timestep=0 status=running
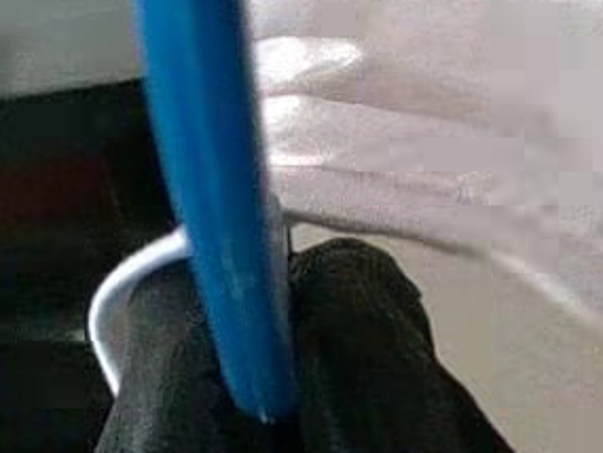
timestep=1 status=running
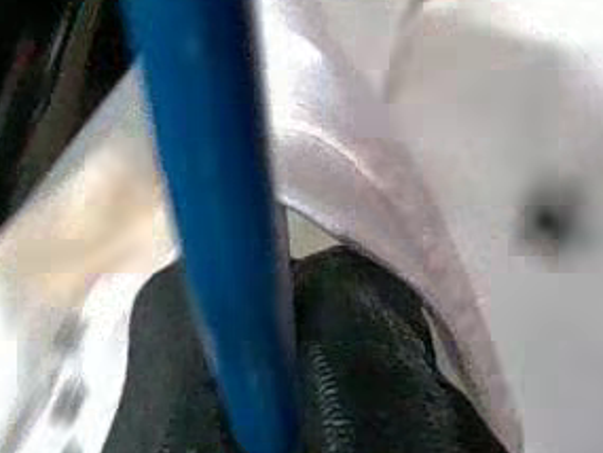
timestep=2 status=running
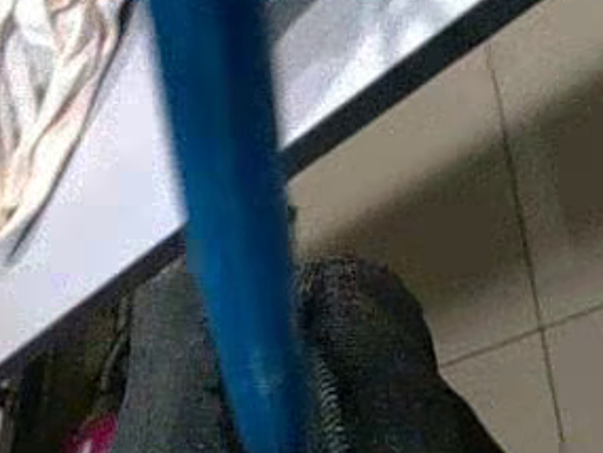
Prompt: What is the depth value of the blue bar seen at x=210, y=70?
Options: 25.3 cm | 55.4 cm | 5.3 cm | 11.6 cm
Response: 5.3 cm

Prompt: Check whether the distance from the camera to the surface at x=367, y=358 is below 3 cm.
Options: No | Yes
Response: No

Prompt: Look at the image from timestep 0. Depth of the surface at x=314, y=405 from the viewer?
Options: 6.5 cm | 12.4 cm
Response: 6.5 cm

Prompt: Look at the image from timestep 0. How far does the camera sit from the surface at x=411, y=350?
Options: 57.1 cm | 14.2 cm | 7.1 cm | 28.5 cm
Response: 7.1 cm

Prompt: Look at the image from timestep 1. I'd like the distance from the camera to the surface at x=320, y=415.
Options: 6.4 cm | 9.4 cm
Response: 6.4 cm

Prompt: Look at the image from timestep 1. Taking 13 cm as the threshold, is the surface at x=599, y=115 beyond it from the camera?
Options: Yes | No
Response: Yes

